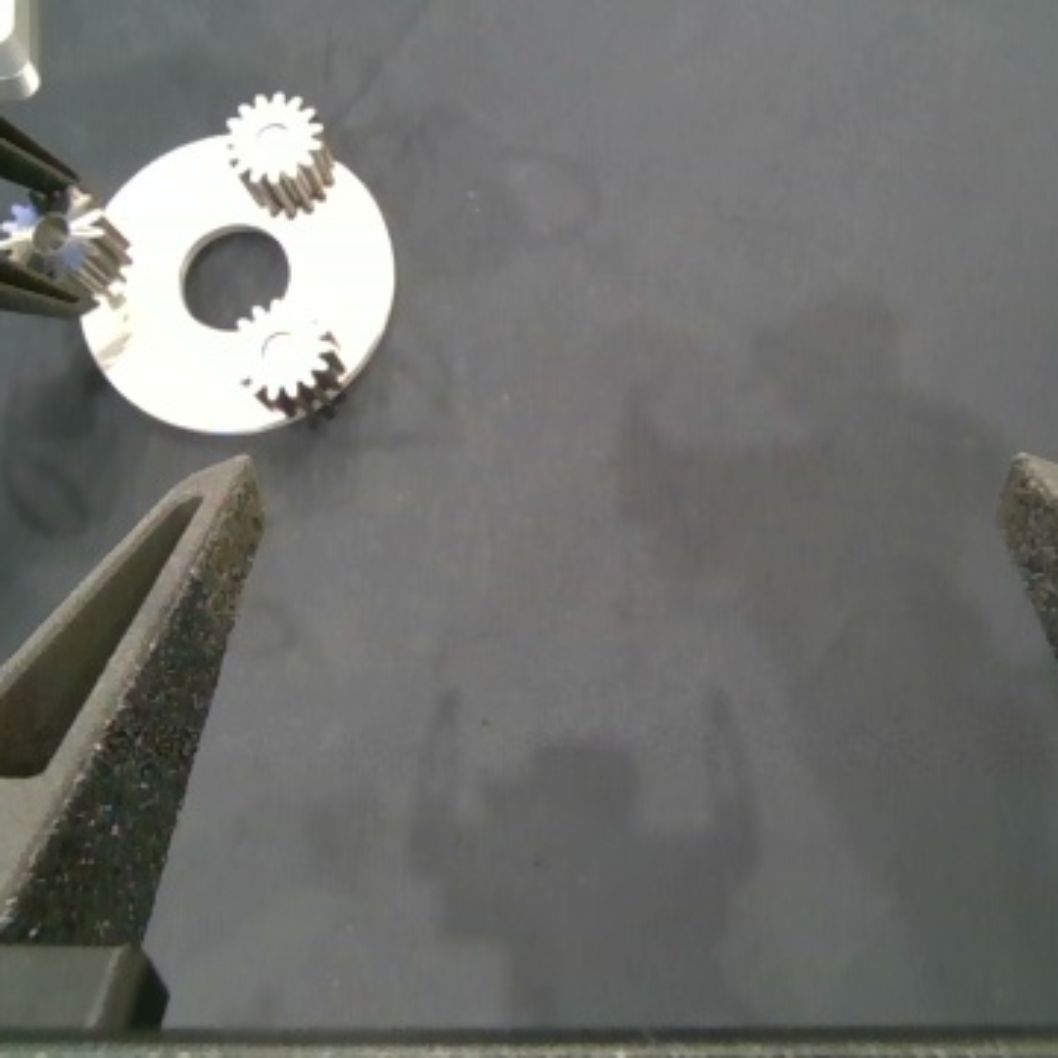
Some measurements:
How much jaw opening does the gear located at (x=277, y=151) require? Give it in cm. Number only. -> 3.8
